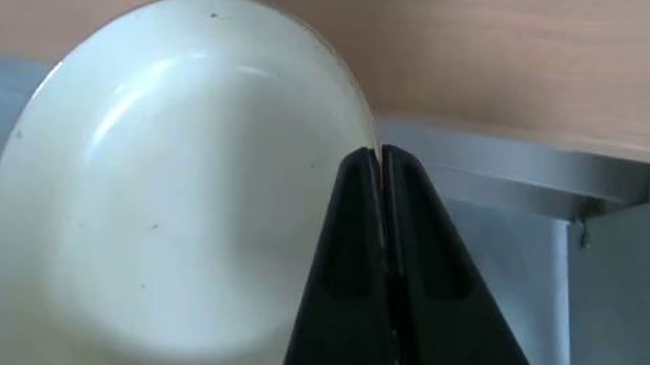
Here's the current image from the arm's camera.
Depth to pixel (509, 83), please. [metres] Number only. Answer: 0.17
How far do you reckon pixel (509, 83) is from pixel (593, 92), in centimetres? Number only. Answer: 3
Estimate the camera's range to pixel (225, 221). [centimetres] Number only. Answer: 17
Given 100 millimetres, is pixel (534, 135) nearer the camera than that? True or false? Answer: false
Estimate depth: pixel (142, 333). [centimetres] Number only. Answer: 17
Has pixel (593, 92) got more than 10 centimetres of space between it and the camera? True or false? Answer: true
